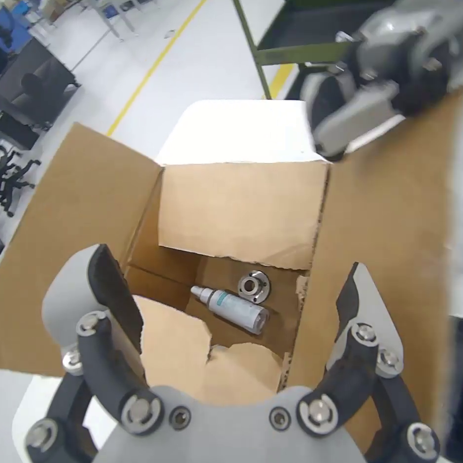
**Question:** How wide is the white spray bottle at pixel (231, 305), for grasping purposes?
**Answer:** 4.0 centimetres

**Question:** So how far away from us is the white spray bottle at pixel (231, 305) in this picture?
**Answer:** 36.3 centimetres

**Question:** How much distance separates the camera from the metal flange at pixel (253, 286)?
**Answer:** 38.3 centimetres

